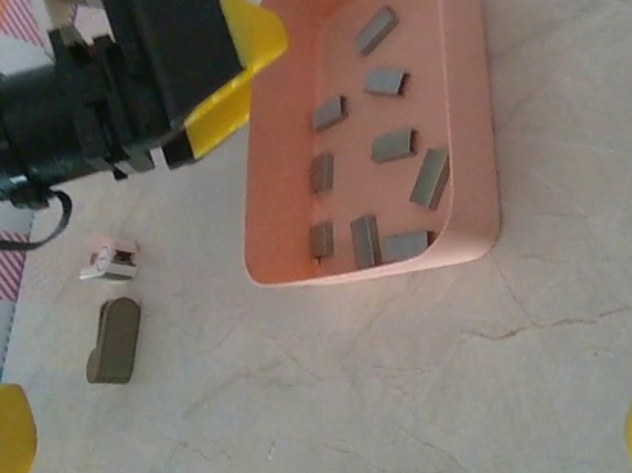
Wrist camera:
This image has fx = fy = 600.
- Distance of point (364, 195) from the lens?
A) 31.1 cm
B) 54.7 cm
- A) 31.1 cm
- Depth-wise, point (127, 32) or point (351, 397): which comes first?
A) point (351, 397)
B) point (127, 32)
- B) point (127, 32)
- Work out whether point (427, 245) or point (166, 260) is the more distant one.
A) point (166, 260)
B) point (427, 245)
- A) point (166, 260)
- Let me know the depth of point (287, 352).
A) 33.9 cm
B) 18.9 cm
C) 60.6 cm
- A) 33.9 cm
- So how far away from us is point (70, 441) in this picture?
A) 53.5 cm
B) 36.6 cm
- A) 53.5 cm
